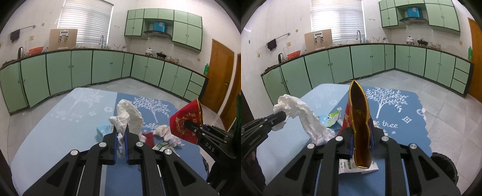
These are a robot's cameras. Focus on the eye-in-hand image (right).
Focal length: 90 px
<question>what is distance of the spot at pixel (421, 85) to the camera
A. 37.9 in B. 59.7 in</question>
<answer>B.</answer>
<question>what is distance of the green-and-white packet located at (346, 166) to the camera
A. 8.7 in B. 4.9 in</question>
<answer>B.</answer>
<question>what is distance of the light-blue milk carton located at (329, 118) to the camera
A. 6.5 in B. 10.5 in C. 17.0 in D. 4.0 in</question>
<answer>B.</answer>
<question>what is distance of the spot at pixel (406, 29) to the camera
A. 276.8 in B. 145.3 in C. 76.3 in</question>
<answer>C.</answer>
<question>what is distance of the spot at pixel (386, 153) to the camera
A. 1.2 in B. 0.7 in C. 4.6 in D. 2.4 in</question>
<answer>D.</answer>
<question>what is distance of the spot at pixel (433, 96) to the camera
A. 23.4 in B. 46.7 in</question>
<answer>B.</answer>
